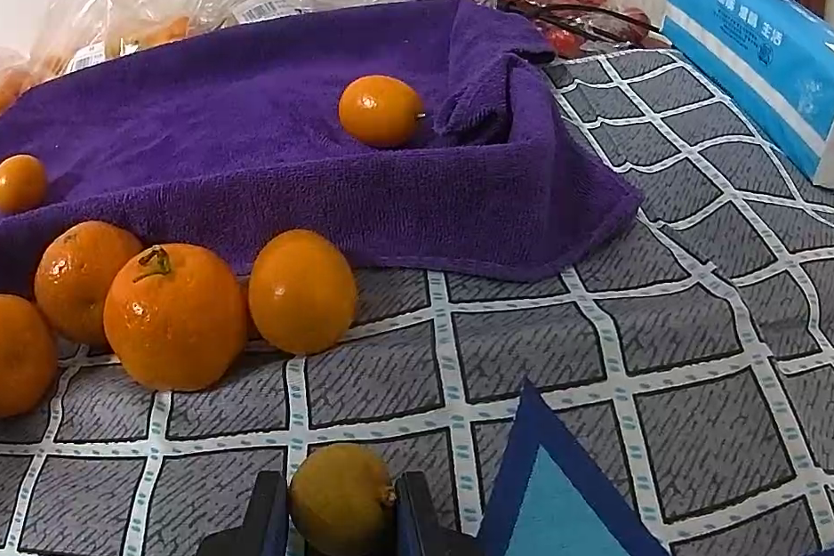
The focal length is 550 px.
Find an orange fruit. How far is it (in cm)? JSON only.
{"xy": [174, 313], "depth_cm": 14.1}
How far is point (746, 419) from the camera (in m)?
0.110
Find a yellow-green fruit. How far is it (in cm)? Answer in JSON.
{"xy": [341, 494], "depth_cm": 10.9}
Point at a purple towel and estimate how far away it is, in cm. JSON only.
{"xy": [213, 141], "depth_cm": 26.3}
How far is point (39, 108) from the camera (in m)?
0.325
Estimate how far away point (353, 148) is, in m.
0.225
